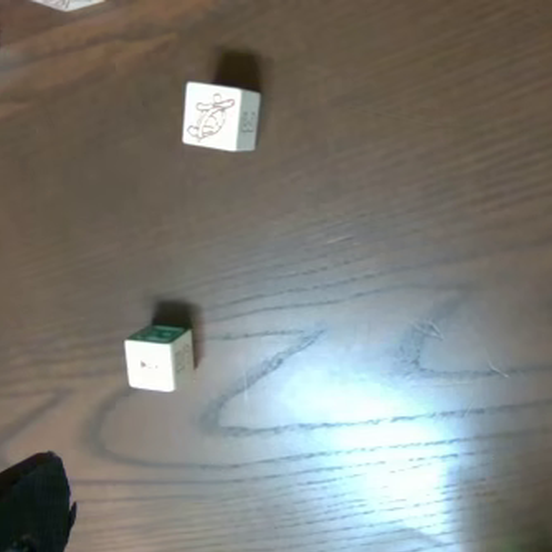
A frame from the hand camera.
What's the grasp width for the white block at 159,352 (centimetres)? Reply in plain English.
Answer: Maybe 3.9 cm.
How much distance separates the camera from the white block at 159,352 (centimetres)? Reply in plain English.
Answer: It's 31.2 cm away.
